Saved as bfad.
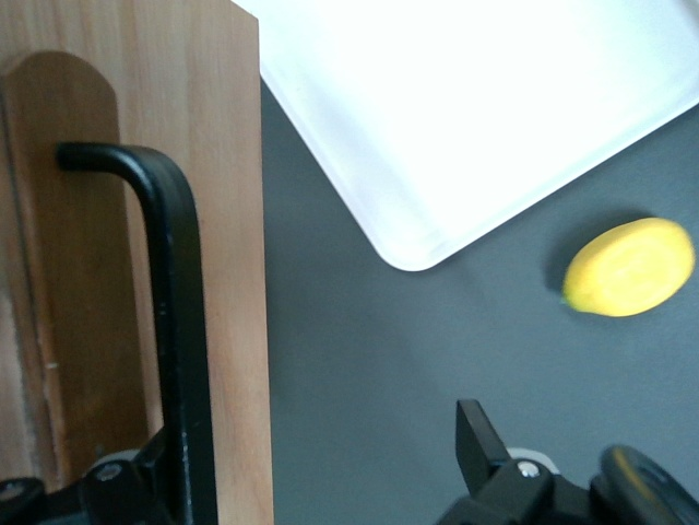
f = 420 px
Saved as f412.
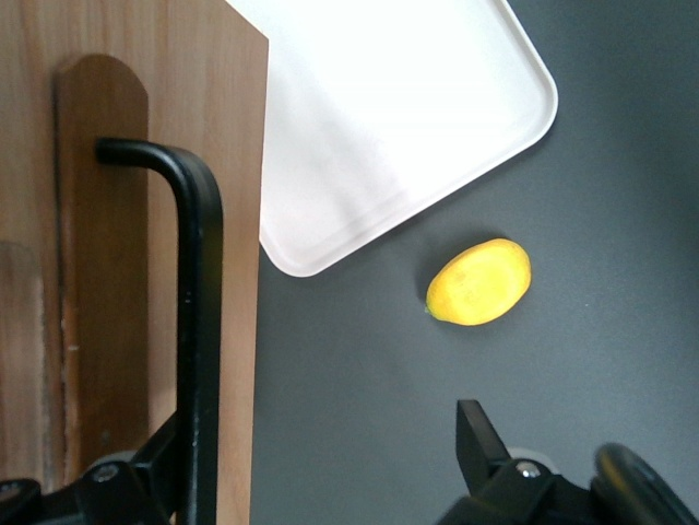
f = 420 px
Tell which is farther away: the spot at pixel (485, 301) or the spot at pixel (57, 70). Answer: The spot at pixel (485, 301).
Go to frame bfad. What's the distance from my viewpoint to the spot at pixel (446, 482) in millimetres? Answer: 398 millimetres.
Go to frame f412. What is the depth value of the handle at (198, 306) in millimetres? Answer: 109 millimetres.
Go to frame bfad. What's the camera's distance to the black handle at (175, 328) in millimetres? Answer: 103 millimetres.
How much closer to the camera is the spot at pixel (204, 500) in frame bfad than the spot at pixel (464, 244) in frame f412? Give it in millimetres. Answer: 237 millimetres.
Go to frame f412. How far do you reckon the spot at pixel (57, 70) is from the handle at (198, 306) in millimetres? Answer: 71 millimetres.
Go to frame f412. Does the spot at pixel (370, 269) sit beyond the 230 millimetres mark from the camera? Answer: Yes.
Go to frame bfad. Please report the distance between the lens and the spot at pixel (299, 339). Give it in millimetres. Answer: 415 millimetres.
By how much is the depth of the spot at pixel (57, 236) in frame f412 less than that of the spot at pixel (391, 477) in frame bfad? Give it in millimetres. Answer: 305 millimetres.
